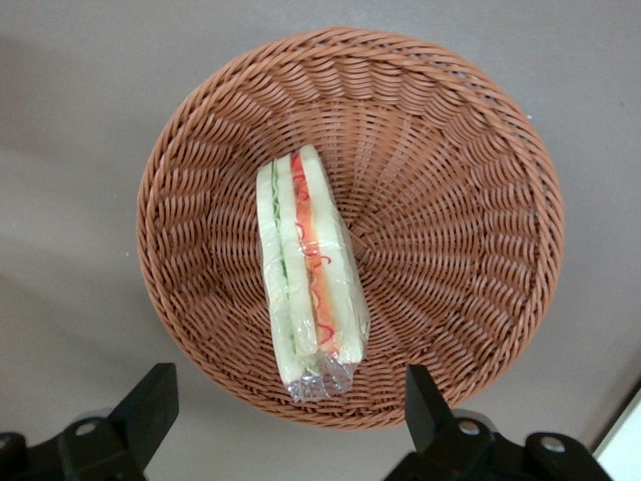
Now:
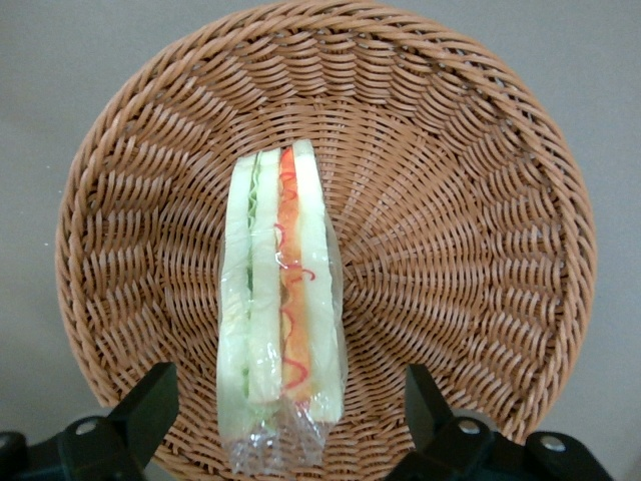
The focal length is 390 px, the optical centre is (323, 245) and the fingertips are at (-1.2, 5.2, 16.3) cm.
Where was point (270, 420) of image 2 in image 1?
[313, 367]
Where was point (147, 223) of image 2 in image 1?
[199, 228]
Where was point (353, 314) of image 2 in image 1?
[372, 273]
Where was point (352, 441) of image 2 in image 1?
[387, 369]
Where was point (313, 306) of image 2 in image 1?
[332, 283]
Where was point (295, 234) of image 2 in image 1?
[312, 230]
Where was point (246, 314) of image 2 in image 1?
[286, 296]
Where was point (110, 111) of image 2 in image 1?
[156, 155]
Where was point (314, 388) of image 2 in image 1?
[340, 342]
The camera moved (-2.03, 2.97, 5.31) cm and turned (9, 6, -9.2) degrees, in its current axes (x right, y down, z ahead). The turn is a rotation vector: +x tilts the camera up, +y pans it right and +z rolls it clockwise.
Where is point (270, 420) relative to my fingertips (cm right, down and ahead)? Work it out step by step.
Match in image 1: (313, 367)
Lens distortion: small
Without the rotation = (313, 367) rotated by (-9, -6, 9.2) degrees = (244, 433)
Shift in x = 244 - 270 = -26 px
Pixels from centre = 244 - 323 = -79 px
Depth = (focal length · move right - pixels from centre · move ahead) / shift = (390 · (-2.03) - (-79) · 5.31) / (-26) = (-791.7 - (-419.49)) / (-26) = -372.21 / (-26) = 14.3 cm
Right of the camera = (x - centre x) · depth / focal length = (270 - 323) · 14.3 / 390 = -1.9 cm
Down from the camera = (y - centre y) · depth / focal length = (420 - 245) · 14.3 / 390 = 6.4 cm
From the fingertips = (right, down, depth) - fingertips = (-1.9, 6.4, 14.3) - (-1.2, 5.2, 16.3) = (-0.7, 1.2, -2.0) cm
Between the fingers? yes
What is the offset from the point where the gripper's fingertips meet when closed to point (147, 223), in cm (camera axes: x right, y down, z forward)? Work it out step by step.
Match in image 1: (199, 228)
Lens distortion: small
Without the rotation = (199, 228) rotated by (-9, -6, 9.2) degrees = (152, 266)
Shift in y = 266 - 223 = 43 px
Pixels from centre = 266 - 245 = 21 px
Depth = (focal length · move down - pixels from centre · move ahead) / shift = (390 · 2.97 - 21 · 5.31) / 43 = (1158.3 - 111.51) / 43 = 1046.79 / 43 = 24.3 cm
Right of the camera = (x - centre x) · depth / focal length = (147 - 323) · 24.3 / 390 = -11.0 cm
Down from the camera = (y - centre y) · depth / focal length = (223 - 245) · 24.3 / 390 = -1.4 cm
From the fingertips = (right, down, depth) - fingertips = (-11.0, -1.4, 24.3) - (-1.2, 5.2, 16.3) = (-9.8, -6.6, 8.0) cm
Between the fingers? no
